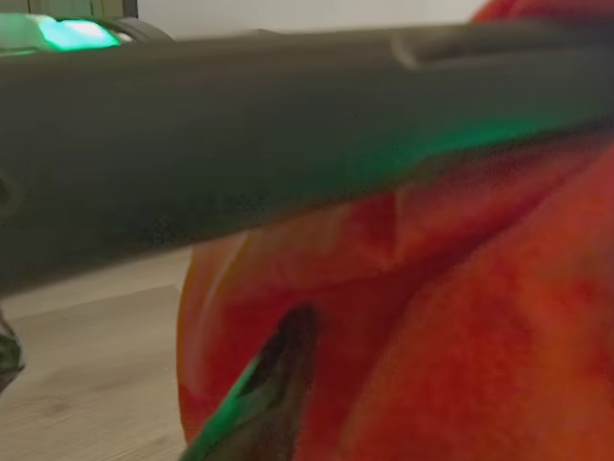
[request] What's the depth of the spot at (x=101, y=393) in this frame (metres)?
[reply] 0.872 metres.
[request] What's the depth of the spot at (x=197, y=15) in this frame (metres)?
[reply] 1.418 metres.
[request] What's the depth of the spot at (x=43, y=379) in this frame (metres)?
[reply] 0.897 metres.
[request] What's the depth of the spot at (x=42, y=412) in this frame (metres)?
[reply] 0.833 metres.
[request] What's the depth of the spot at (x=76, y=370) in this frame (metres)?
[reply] 0.923 metres.
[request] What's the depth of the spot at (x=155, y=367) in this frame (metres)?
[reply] 0.930 metres.
